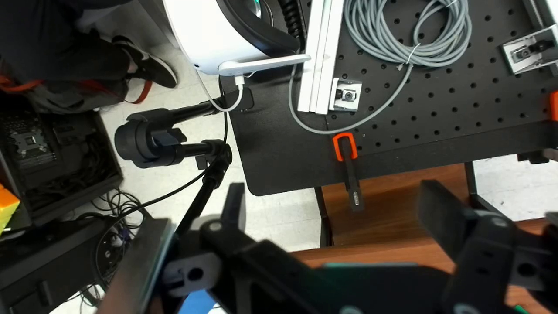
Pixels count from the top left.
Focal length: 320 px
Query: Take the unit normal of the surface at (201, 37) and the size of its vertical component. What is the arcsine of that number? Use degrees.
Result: 70
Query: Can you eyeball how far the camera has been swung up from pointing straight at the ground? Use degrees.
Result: 19
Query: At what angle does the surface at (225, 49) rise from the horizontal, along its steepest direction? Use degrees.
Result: 41
